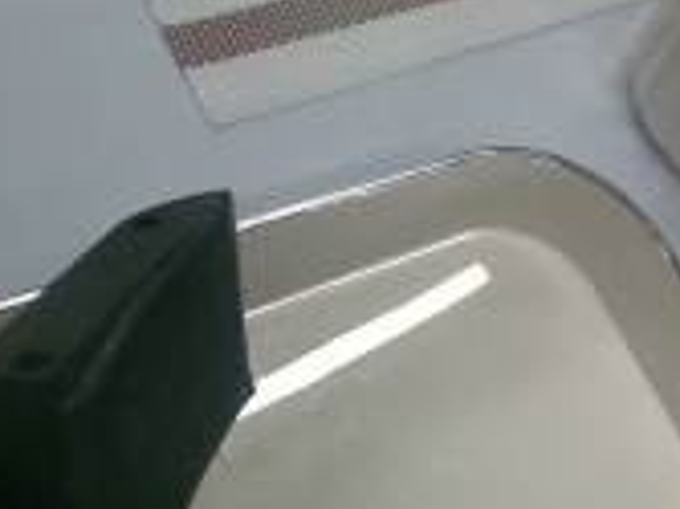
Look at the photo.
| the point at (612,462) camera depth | 6.5 inches |
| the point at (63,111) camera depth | 6.9 inches |
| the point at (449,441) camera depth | 6.3 inches |
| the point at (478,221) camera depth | 6.8 inches |
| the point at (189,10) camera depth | 7.5 inches |
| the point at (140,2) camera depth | 7.5 inches |
